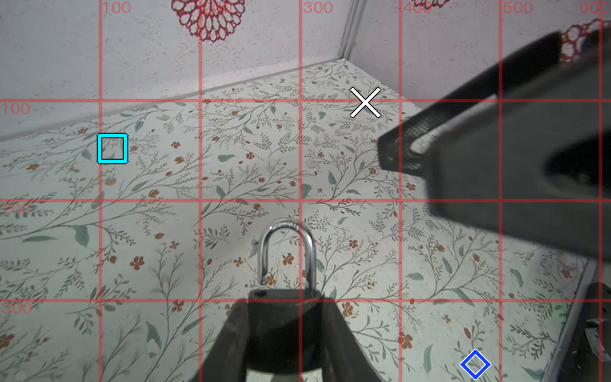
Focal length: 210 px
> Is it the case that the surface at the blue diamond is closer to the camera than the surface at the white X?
Yes
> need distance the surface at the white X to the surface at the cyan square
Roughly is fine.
58 centimetres
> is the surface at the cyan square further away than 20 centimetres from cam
Yes
